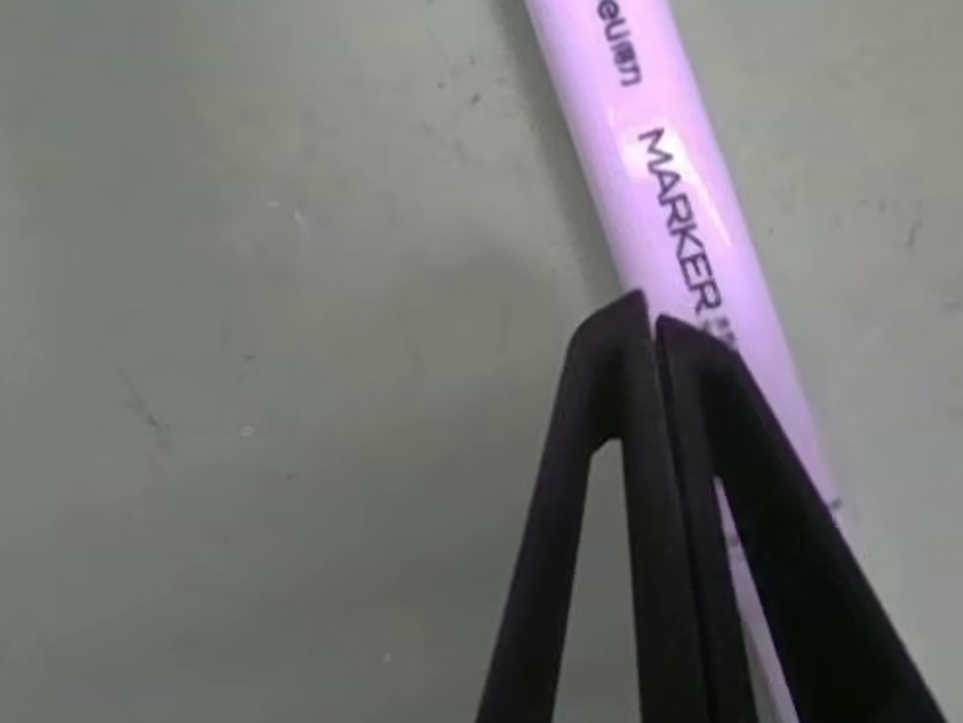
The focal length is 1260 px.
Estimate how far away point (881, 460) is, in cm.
15.5
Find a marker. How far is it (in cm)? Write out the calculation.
Position in the image: (633, 106)
Edges: (565, 119), (692, 75)
Size in pixels = √((692 − 565)² + (119 − 75)²) = 134 px
True size ≈ 1.5 cm
Distance from the camera = focal length × true size ÷ size in pixels = 1260 × 1.5 ÷ 134 = 14.1 cm
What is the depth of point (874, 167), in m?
0.154
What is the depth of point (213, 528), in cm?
16.0
